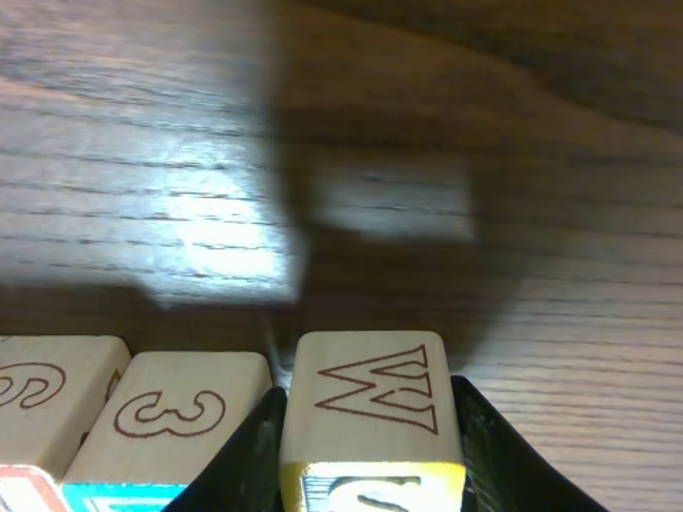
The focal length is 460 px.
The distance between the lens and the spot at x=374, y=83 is 7.0 cm.
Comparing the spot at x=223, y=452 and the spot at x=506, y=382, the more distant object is the spot at x=506, y=382.
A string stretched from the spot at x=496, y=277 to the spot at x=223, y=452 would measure 5.7 cm.
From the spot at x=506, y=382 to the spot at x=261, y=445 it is 5.8 cm.
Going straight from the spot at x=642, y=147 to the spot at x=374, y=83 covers 4.5 cm.
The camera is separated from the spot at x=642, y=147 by 7.3 cm.
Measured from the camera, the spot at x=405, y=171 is 7.7 cm away.
